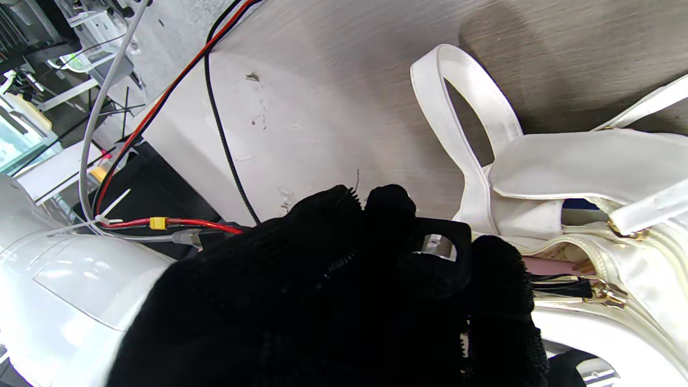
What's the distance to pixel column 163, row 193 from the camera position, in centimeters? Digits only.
118.7
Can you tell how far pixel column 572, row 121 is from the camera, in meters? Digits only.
0.176
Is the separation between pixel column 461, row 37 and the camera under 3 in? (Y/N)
N
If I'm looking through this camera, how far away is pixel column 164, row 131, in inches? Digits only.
28.8
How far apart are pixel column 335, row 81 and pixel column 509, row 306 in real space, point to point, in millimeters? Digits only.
237
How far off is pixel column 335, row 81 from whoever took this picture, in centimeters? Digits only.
27.0
